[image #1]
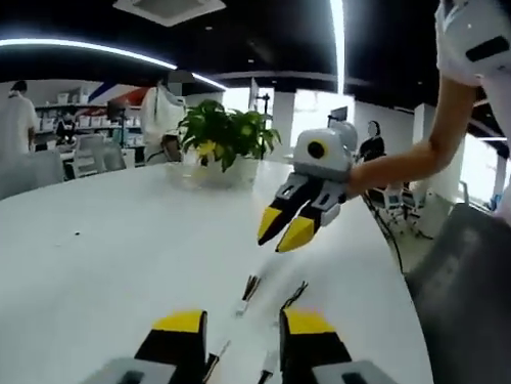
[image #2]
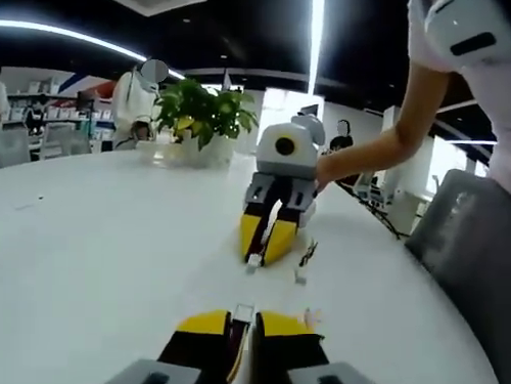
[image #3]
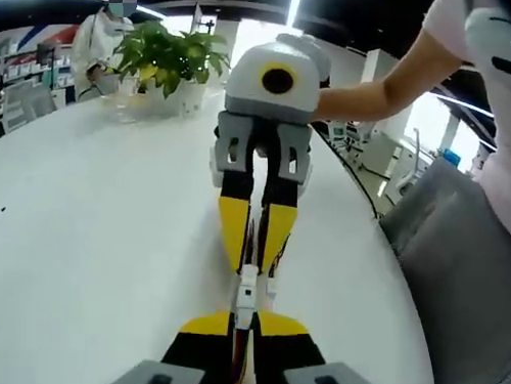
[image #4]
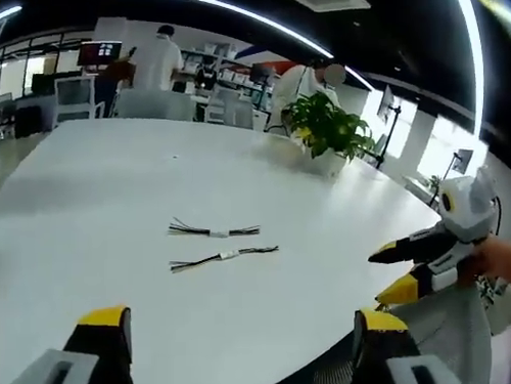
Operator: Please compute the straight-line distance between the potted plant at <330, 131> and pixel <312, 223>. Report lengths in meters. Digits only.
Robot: 0.449
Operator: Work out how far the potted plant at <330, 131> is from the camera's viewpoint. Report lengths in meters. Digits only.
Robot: 0.772
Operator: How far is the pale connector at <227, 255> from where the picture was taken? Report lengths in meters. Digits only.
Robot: 0.315
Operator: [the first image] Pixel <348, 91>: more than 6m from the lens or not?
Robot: No.
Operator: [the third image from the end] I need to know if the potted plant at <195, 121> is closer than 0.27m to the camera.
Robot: No.
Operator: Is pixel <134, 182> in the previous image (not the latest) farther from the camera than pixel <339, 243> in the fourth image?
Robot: No.
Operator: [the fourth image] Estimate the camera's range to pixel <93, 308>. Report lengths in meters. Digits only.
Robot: 0.162
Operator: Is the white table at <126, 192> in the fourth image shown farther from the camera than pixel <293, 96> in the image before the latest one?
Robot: Yes.
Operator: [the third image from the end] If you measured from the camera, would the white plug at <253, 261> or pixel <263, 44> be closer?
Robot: white plug at <253, 261>
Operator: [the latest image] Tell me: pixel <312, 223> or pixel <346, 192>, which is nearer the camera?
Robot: pixel <312, 223>
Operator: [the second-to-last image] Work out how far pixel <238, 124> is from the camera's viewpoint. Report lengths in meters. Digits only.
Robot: 0.174
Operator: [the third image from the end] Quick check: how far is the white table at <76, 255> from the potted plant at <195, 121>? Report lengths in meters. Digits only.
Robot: 0.558
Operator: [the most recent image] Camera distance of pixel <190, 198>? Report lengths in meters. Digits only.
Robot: 0.431
